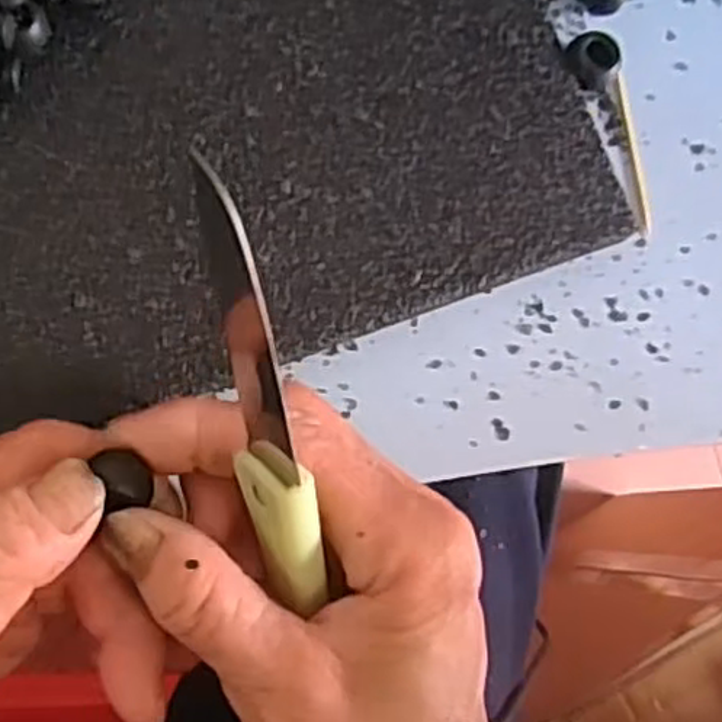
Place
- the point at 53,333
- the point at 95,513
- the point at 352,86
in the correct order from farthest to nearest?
the point at 352,86
the point at 53,333
the point at 95,513

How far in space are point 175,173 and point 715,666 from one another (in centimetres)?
44.1

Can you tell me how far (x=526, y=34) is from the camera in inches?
12.17

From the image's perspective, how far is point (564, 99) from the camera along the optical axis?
12.11 inches

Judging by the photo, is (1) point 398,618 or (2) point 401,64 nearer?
(1) point 398,618

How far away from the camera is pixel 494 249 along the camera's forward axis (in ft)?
0.958

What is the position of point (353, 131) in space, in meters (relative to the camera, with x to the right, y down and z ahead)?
(-0.003, -0.069, 0.292)

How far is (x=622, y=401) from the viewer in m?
0.304

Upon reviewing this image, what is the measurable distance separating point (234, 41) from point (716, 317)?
173mm

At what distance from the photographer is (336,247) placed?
11.18 inches

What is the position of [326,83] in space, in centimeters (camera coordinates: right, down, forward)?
(-1.1, -8.3, 29.4)

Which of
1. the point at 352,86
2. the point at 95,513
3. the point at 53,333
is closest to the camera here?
the point at 95,513

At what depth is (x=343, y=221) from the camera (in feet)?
0.937

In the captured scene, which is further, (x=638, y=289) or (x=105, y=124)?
(x=638, y=289)

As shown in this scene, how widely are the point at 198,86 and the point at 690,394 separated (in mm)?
179

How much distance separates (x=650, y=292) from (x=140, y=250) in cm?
16.0

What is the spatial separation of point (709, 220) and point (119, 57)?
192 mm

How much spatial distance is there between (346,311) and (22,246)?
0.312 feet

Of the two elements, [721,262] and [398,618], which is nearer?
[398,618]

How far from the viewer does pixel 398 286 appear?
0.284 meters

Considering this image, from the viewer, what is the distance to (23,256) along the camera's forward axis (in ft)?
0.873

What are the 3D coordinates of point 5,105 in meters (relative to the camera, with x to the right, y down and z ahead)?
(-0.104, -0.074, 0.274)

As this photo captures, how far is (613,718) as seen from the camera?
0.536m
